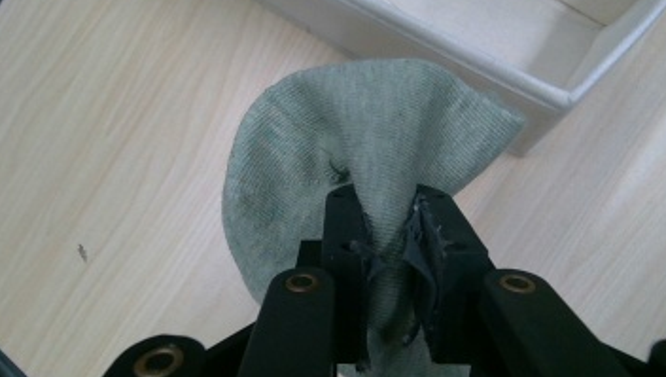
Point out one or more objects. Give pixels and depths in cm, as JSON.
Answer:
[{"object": "grey-green knitted cloth", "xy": [356, 150], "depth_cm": 10.2}, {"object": "long white tray", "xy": [515, 29], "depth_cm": 27.9}]

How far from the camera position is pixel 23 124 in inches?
14.90

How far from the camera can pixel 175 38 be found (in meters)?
0.351

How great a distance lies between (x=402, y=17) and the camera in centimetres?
19.9

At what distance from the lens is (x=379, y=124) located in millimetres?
100

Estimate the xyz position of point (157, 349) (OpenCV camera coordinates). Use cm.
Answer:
(-2.6, 2.4, 6.1)

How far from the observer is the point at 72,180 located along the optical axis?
0.359m

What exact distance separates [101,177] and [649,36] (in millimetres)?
424

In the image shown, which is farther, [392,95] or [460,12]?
[460,12]

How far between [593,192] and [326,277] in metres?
0.255

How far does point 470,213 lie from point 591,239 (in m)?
0.078

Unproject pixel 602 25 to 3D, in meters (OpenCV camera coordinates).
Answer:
(0.179, -0.108, 0.266)

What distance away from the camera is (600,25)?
0.266m

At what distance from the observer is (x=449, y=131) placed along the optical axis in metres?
0.113

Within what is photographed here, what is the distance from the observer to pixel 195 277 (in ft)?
1.055

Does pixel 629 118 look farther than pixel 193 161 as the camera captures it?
No

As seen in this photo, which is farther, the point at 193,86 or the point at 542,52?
the point at 193,86

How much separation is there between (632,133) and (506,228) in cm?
10.2
